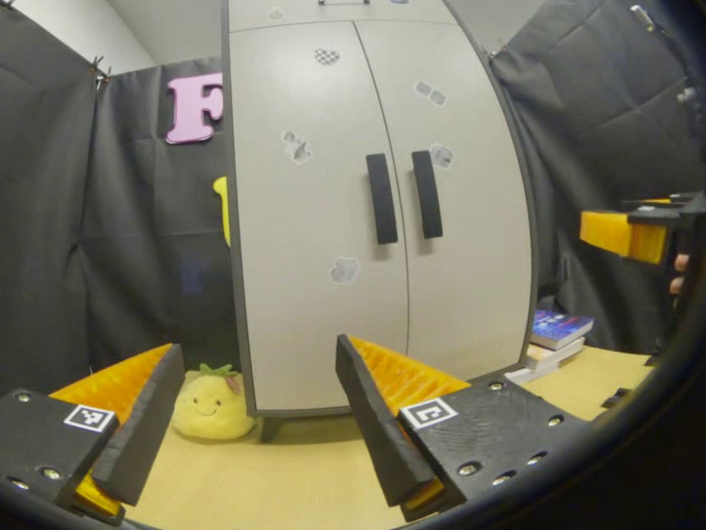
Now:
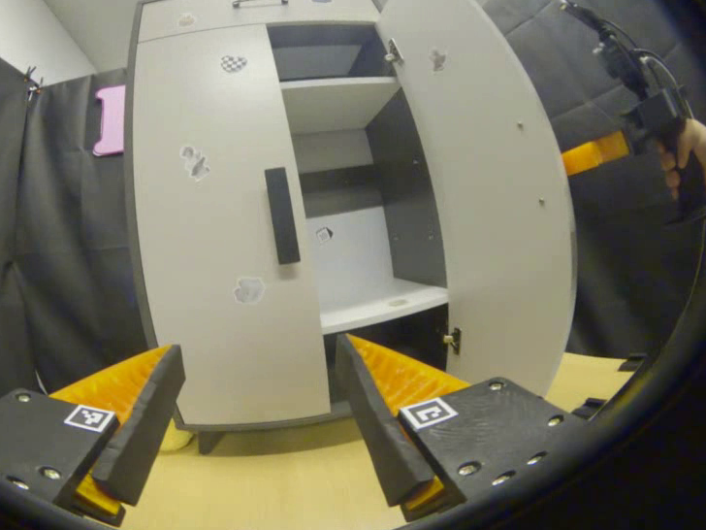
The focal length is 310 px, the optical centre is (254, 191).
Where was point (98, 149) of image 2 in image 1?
[172, 136]
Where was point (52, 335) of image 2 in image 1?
[112, 319]
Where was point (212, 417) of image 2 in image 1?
[283, 402]
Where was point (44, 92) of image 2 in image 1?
[113, 81]
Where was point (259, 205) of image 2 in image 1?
[359, 188]
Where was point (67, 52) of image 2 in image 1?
[129, 46]
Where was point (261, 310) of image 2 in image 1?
[354, 290]
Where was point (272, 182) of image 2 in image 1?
[373, 167]
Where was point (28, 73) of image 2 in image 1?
[95, 62]
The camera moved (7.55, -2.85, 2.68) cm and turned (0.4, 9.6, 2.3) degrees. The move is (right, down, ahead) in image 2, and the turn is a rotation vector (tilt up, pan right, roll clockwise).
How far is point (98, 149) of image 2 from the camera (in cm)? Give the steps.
In image 1: (172, 136)
Lens distortion: too large to triangulate
Estimated depth ≈ 105.9 cm
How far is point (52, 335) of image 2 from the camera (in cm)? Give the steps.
In image 1: (112, 319)
Lens distortion: too large to triangulate
Estimated depth ≈ 83.2 cm
